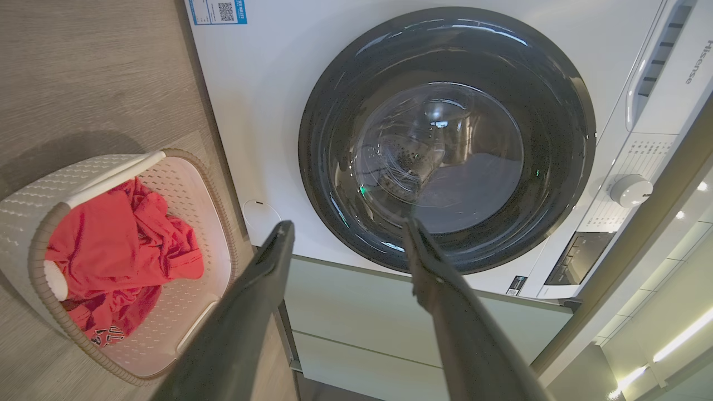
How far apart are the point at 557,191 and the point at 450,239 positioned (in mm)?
201

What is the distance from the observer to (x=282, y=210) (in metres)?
0.641

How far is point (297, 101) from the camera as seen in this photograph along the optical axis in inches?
19.06

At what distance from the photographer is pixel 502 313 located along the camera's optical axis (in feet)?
2.145

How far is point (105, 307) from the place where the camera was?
1.172ft

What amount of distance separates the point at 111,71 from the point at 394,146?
1.493 feet

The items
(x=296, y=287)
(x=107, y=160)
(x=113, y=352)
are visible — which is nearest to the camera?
(x=107, y=160)

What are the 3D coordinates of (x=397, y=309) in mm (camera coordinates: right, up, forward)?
(120, -327, 762)

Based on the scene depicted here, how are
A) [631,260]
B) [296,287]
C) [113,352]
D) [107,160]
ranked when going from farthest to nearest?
[296,287], [631,260], [113,352], [107,160]

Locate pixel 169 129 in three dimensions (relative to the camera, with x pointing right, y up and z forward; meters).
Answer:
(-0.339, 0.116, 0.492)

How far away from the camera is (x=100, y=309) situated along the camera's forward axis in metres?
0.348

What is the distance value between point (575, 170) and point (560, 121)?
0.273ft

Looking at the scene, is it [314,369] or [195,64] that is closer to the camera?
[195,64]

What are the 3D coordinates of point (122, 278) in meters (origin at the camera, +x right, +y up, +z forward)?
(-0.333, -0.122, 0.379)

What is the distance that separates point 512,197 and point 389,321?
0.529m

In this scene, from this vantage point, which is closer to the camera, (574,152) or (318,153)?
(574,152)

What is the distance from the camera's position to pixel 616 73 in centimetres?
34.2

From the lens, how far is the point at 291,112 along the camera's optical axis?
499 mm

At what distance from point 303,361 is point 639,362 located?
1.469m

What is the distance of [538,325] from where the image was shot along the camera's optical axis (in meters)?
0.645

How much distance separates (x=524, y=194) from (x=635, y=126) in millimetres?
174

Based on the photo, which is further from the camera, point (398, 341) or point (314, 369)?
point (314, 369)

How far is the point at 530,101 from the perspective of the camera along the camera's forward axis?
379mm
